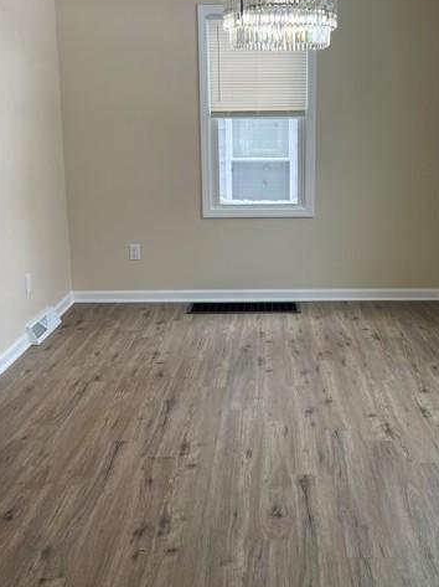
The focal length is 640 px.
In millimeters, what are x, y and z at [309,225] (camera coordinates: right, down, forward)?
(715, -542, 5026)

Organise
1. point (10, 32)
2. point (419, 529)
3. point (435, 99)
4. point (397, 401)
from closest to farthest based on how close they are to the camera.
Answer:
1. point (419, 529)
2. point (397, 401)
3. point (10, 32)
4. point (435, 99)

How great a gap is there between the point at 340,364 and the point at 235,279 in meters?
1.57

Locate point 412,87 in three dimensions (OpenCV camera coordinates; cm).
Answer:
(147, -157, 471)

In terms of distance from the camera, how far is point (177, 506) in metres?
2.50

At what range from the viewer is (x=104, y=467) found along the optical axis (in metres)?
2.81

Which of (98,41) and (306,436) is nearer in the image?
(306,436)

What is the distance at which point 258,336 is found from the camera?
14.3ft

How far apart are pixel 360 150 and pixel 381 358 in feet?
5.80

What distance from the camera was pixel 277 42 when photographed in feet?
9.89

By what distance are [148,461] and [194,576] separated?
78 cm

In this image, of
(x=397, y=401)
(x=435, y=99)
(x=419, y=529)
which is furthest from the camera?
(x=435, y=99)

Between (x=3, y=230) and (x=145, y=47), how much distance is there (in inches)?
72.3

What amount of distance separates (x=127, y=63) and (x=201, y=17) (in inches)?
25.9

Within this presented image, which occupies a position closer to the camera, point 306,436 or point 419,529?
point 419,529

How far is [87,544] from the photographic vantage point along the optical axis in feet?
7.57

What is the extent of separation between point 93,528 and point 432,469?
137cm

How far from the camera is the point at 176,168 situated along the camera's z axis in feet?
16.3

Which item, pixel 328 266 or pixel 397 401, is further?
pixel 328 266

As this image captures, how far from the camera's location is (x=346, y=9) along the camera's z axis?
4608 millimetres

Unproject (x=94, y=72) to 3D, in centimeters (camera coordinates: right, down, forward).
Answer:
(-94, -167, 487)

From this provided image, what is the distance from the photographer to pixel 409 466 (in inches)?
106

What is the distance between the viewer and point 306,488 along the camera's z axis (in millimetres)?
2577
